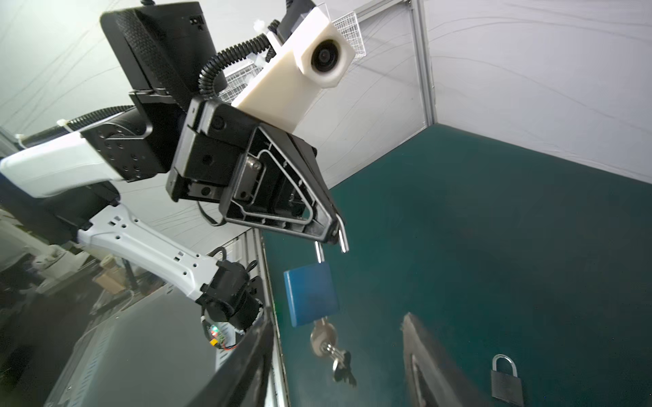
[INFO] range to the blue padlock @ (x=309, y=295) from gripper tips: 2.9 cm
